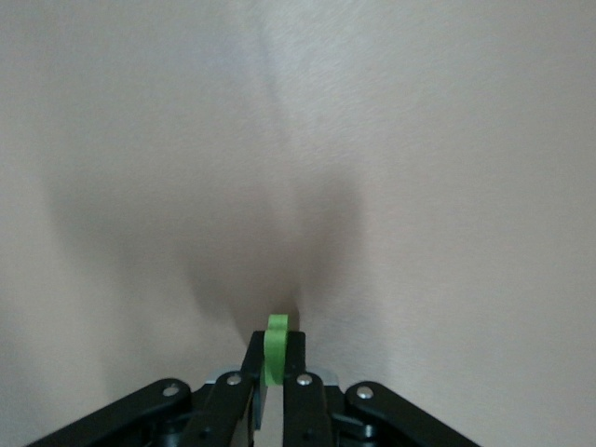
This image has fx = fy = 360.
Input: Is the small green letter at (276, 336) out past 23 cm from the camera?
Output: No.
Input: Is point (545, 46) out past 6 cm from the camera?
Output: Yes.
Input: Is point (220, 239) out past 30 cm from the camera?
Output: No.
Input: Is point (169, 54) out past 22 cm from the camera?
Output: No.
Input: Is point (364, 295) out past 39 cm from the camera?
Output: No.
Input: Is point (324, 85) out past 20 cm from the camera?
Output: No.
